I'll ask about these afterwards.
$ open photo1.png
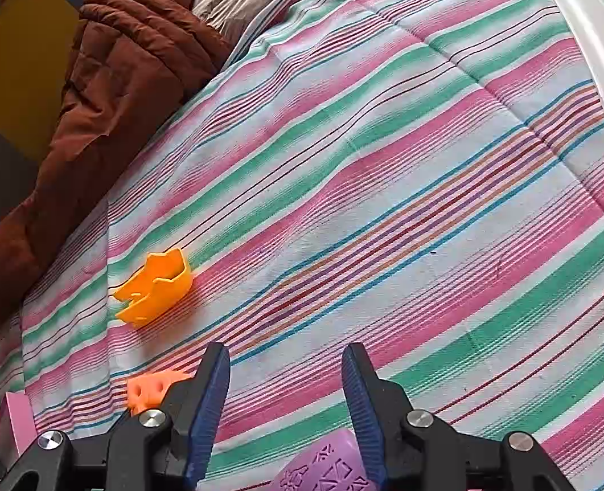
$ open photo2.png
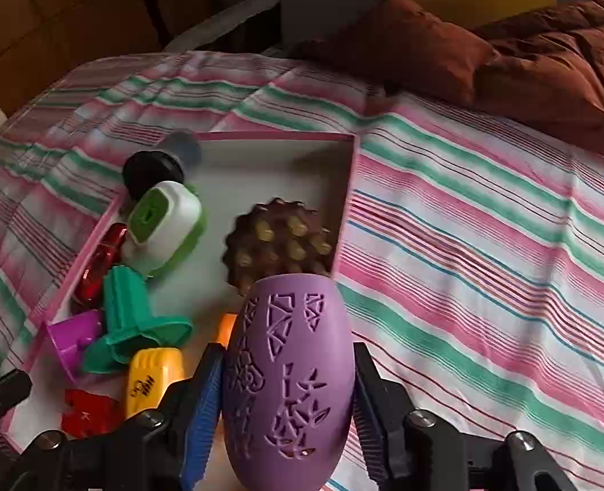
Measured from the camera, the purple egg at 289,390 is 9.1 cm away.
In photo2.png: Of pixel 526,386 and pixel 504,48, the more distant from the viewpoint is pixel 504,48.
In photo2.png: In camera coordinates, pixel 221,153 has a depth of 30.2 cm.
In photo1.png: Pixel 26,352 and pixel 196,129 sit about 32.4 cm from each other.
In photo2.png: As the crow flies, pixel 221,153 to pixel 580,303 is 32.2 cm.
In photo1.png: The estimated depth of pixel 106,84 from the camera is 32.7 cm.
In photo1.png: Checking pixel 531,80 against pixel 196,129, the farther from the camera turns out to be pixel 196,129.
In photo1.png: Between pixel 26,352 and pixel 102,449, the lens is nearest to pixel 102,449.
